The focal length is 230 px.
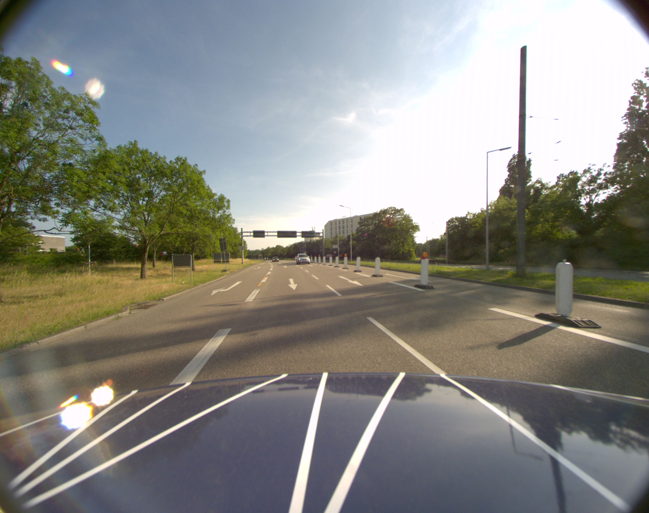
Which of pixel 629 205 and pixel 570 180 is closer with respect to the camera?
pixel 629 205

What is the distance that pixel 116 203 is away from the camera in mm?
13447

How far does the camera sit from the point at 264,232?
4834cm

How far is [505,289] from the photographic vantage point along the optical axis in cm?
875

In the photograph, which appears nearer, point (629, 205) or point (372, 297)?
point (372, 297)

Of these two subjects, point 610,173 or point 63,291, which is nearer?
point 63,291

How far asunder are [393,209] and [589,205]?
34682 mm

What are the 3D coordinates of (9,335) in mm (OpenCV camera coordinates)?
(-7030, 1690, 5062)

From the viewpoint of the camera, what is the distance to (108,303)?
25.6 ft

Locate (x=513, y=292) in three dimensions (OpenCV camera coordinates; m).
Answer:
(6.79, 1.22, 8.25)

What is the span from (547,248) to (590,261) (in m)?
3.35

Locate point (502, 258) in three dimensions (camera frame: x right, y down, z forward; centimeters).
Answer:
(2485, -6, 3208)

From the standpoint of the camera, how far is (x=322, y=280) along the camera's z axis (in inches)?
572

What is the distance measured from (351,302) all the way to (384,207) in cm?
5217

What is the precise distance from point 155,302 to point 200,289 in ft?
12.9

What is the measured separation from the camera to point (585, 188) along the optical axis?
27.5 meters

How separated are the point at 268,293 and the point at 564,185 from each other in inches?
1355

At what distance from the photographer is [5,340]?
4731 mm

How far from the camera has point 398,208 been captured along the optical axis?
2261 inches

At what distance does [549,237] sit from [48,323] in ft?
141

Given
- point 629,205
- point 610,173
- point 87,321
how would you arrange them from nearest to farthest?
point 87,321 < point 629,205 < point 610,173

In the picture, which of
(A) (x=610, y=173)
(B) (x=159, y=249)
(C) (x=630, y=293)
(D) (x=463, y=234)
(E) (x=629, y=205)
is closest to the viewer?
(C) (x=630, y=293)

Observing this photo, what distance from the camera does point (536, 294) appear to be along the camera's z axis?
25.2ft
